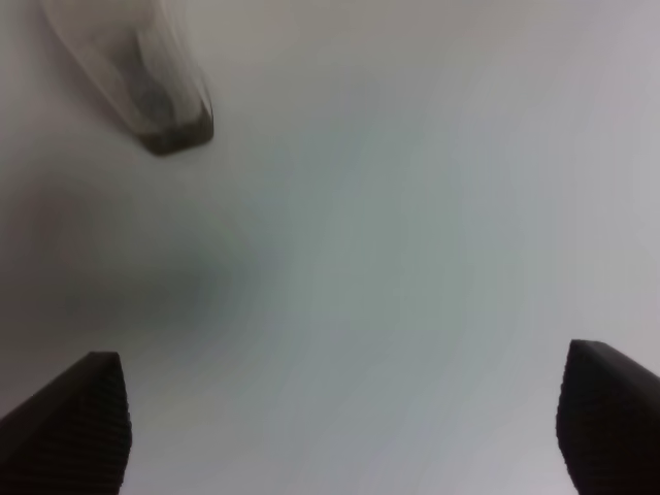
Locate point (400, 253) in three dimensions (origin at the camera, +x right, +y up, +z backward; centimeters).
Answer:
(3.7, -0.1, -31.6)

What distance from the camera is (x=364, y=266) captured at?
314 millimetres

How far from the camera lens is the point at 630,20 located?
352 mm

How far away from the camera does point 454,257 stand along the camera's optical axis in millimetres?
315

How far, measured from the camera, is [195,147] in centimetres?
33.2

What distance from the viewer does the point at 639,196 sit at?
0.32 meters

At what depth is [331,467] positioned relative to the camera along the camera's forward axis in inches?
11.32

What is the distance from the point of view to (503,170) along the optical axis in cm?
32.8

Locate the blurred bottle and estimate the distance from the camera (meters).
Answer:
(139, 67), 0.268 meters

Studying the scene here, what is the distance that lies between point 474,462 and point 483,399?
0.03 m

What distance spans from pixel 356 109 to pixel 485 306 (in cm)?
12.5

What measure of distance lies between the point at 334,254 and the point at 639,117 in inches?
7.10

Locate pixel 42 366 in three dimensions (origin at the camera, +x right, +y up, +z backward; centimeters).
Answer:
(-13.7, -5.5, -30.2)

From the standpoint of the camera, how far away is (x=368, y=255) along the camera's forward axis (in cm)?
31.5

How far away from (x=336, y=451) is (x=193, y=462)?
0.07 metres
